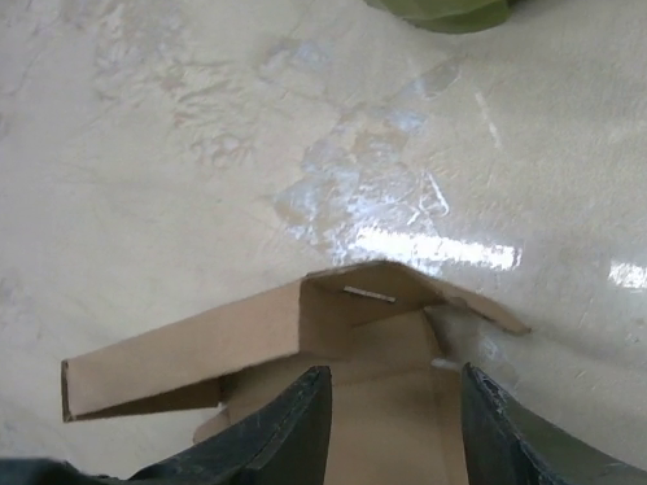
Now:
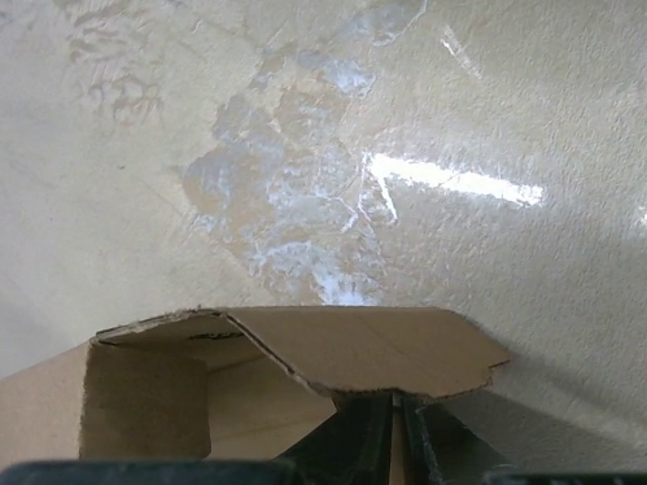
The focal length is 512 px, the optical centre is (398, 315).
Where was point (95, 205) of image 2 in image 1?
[193, 231]
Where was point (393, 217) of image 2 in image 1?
[446, 210]
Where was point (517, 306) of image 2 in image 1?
[539, 258]
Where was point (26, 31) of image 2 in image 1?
[134, 109]
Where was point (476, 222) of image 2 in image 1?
[506, 206]
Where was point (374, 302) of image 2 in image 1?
[435, 270]
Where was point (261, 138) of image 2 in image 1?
[340, 167]
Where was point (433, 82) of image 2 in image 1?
[469, 120]
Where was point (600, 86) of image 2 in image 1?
[580, 114]
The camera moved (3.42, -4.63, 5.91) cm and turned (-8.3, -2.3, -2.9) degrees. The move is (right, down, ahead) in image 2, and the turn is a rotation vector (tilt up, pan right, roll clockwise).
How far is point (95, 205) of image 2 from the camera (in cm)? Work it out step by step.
Match in image 1: (193, 231)
Lens distortion: small
With the camera's turn undone = (193, 231) rotated by (8.3, 2.3, 2.9) degrees = (216, 144)
Parallax in x = 216 - 95 = 121 px
Pixels from centre = 216 - 398 = -182 px
Depth = (focal length × move right - pixels from centre × move ahead) / parallax = (512 × 3.42 - (-182) × 5.91) / 121 = (1751.04 - (-1075.62)) / 121 = 2826.66 / 121 = 23.4 cm
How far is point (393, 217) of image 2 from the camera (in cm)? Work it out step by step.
Match in image 1: (446, 210)
Lens distortion: small
With the camera's turn undone = (446, 210) rotated by (8.3, 2.3, 2.9) degrees = (477, 132)
Parallax in y = 132 - 217 = -85 px
Pixels from centre = 132 - 315 = -183 px
Depth = (focal length × move down - pixels from centre × move ahead) / parallax = (512 × (-4.63) - (-183) × 5.91) / (-85) = (-2370.56 - (-1081.53)) / (-85) = -1289.03 / (-85) = 15.2 cm
